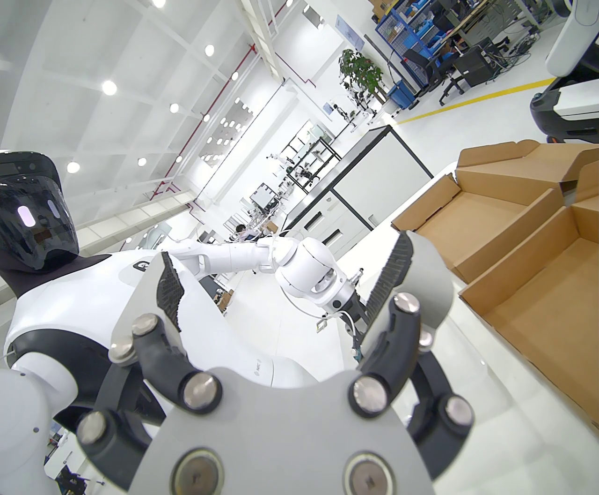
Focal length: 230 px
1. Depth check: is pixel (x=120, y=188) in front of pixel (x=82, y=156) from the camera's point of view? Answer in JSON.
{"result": false}
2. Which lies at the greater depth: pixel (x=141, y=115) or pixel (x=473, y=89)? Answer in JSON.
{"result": "pixel (x=141, y=115)"}
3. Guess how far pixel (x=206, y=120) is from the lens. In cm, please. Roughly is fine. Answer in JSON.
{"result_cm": 552}
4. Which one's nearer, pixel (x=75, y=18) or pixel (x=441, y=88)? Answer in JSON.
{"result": "pixel (x=75, y=18)"}
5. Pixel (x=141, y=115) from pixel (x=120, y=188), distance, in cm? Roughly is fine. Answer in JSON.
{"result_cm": 172}
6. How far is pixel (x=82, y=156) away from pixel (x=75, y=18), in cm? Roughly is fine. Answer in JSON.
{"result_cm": 207}
